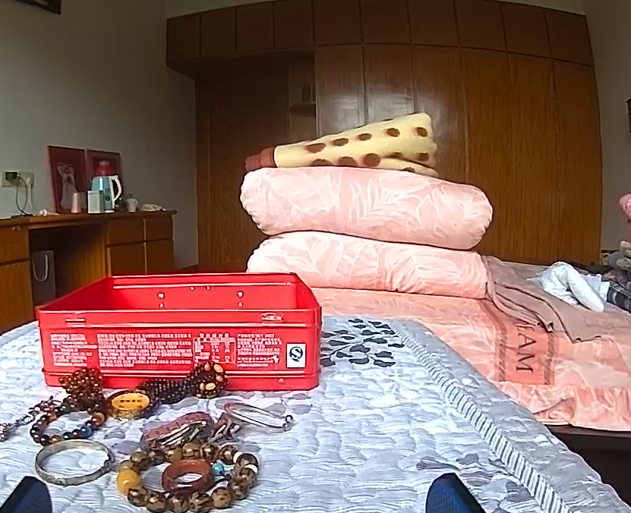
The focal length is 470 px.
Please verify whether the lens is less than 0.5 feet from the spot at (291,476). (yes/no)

no

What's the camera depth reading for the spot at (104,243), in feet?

7.9

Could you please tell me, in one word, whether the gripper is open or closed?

Open

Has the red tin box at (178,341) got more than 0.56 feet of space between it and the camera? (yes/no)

yes

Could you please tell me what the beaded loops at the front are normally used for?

They are normally worn around the wrist as jewellery.

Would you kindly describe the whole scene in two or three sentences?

The photo shows a bedroom with a pale quilted cover in the foreground, where a red box sits behind an assortment of beaded bracelets and bangles. Beyond it, folded pink bedding is stacked with a yellow, brown-spotted blanket on top. Wooden cabinets fill the back wall, and a wooden desk stands on the left.

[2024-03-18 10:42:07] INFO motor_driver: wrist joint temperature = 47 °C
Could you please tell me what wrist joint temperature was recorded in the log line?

The recorded wrist joint temperature was 47 °C.

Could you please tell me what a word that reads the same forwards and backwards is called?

A word that reads the same forwards and backwards is called a palindrome.

